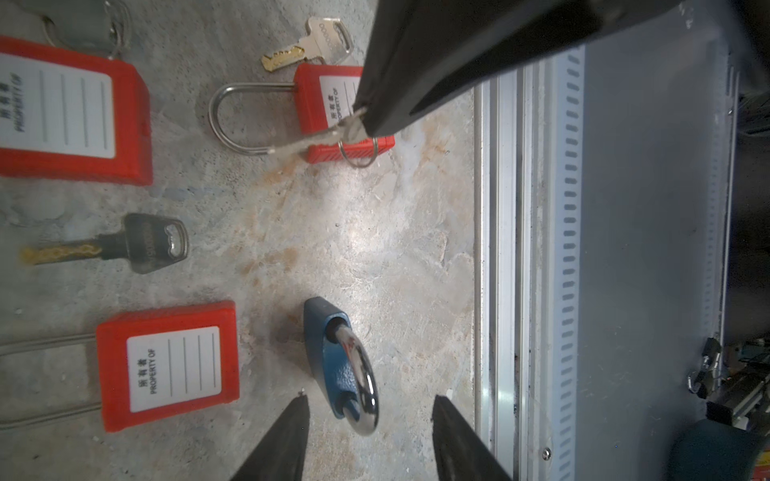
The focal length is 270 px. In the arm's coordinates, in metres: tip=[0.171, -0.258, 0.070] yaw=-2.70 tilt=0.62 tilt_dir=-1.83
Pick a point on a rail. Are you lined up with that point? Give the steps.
Rail: at (504, 249)
Going straight down, the gripper lands at: (368, 409)
Offset right in the picture: about 0.149 m
Offset up in the picture: about 0.053 m
Picture right, in the arm's axes = (cos(yaw), sin(yaw)) = (cos(-2.70), sin(-2.70)) = (-0.904, -0.427)
Picture up, in the arm's axes = (-sin(yaw), cos(yaw)) = (0.427, -0.904)
Move = offset right * picture right + offset up * picture up = 0.149 * (-0.904, -0.427) + 0.053 * (0.427, -0.904) = (-0.112, -0.112) m
Target = tip + move = (0.171, -0.258) + (-0.112, -0.112) = (0.059, -0.370) m
Distance to move = sqrt((-0.112)^2 + (-0.112)^2) = 0.158 m
Lined up (within 0.02 m)? 0.158 >= 0.02, so no
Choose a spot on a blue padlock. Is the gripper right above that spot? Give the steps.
Blue padlock: at (337, 362)
Going straight down, the gripper lands at: (368, 409)
Offset right in the picture: about -0.001 m
Offset up in the picture: about 0.006 m
Picture right, in the arm's axes = (cos(yaw), sin(yaw)) = (cos(-2.70), sin(-2.70)) = (-0.904, -0.427)
Picture up, in the arm's axes = (-sin(yaw), cos(yaw)) = (0.427, -0.904)
Move = offset right * picture right + offset up * picture up = -0.001 * (-0.904, -0.427) + 0.006 * (0.427, -0.904) = (0.003, -0.005) m
Target = tip + move = (0.171, -0.258) + (0.003, -0.005) = (0.174, -0.263) m
Distance to move = sqrt(0.003^2 + (-0.005)^2) = 0.006 m
Lined up (within 0.02 m)? 0.006 < 0.02, so yes
